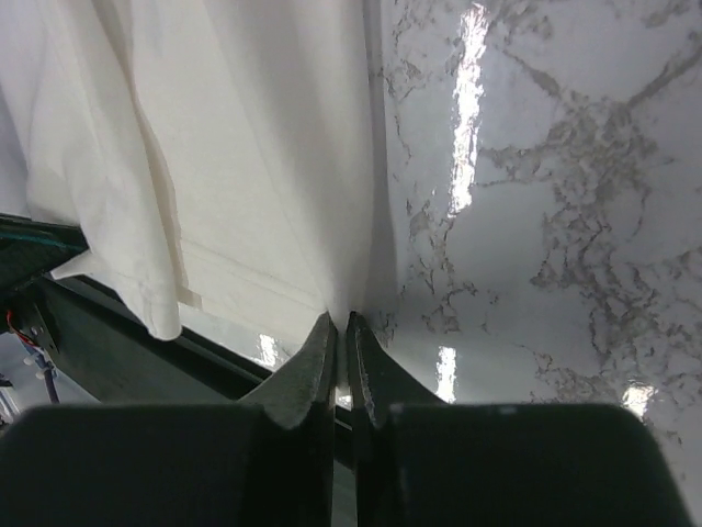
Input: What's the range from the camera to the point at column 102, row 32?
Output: About 6.1 inches.
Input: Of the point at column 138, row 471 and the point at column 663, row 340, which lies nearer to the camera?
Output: The point at column 138, row 471, by the look of it.
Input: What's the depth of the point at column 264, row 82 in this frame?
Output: About 4.9 inches.
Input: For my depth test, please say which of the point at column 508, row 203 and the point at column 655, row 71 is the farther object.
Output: The point at column 508, row 203 is further.
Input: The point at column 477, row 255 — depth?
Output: Depth: 4.5 inches.
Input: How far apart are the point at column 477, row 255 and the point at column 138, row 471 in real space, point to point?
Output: It comes to 3.9 inches.
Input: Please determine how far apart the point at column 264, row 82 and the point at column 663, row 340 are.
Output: Estimated: 4.8 inches.
